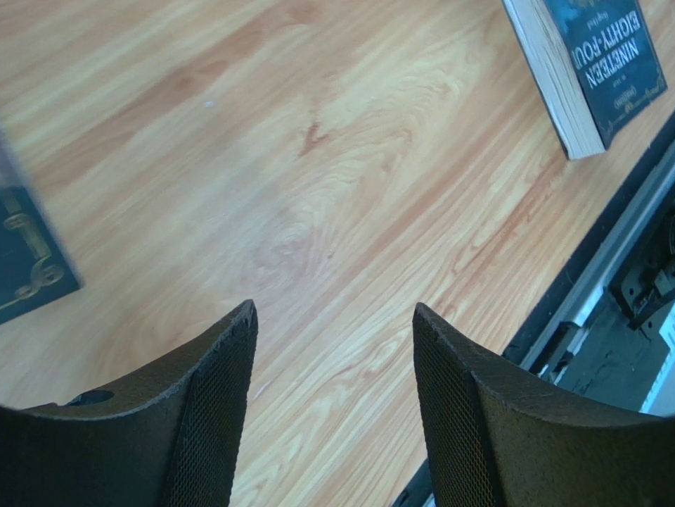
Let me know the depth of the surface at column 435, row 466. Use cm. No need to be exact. 11 cm
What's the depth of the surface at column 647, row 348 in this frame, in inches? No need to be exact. 16 in
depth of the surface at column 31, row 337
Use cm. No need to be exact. 20 cm
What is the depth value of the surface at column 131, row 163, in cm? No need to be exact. 22 cm
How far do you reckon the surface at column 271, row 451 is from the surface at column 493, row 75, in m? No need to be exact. 0.30 m
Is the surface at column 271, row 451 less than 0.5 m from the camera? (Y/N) Y
